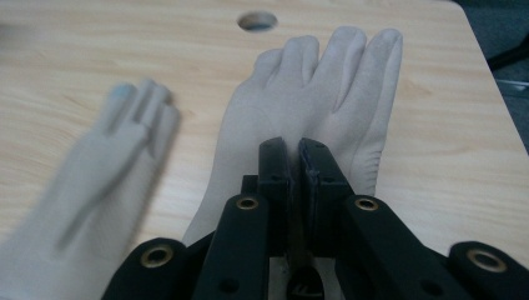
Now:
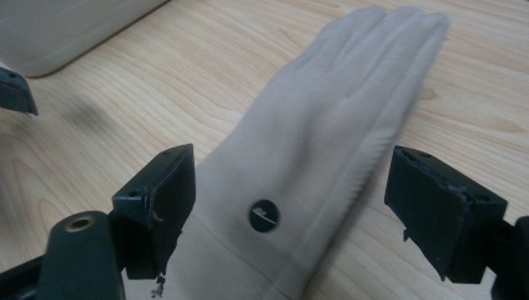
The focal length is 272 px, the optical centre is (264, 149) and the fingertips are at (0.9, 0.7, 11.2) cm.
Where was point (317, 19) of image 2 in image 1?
[98, 78]
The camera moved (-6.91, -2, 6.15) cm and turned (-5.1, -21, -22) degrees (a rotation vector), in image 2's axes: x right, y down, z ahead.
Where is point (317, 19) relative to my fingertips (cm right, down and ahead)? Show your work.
Same point in image 1: (98, 78)
Lens distortion: small
Corrected for the turn = (98, 78) rotated by (5.1, 21, 22) degrees = (247, 27)
Shift in x = 247 - 317 = -70 px
Pixels from centre = 247 - 264 = -17 px
Depth = (focal length * move right - pixels from centre * move ahead) / shift = (272 * (-6.91) - (-17) * 6.15) / (-70) = (-1879.52 - (-104.55)) / (-70) = -1774.97 / (-70) = 25.4 cm
Right of the camera = (x - centre x) * depth / focal length = (317 - 264) * 25.4 / 272 = 4.9 cm
Down from the camera = (y - centre y) * depth / focal length = (19 - 149) * 25.4 / 272 = -12.1 cm
Offset = (right, down, depth) - fingertips = (4.9, -12.1, 25.4) - (0.9, 0.7, 11.2) = (4.0, -12.8, 14.2) cm
Between the fingers? no
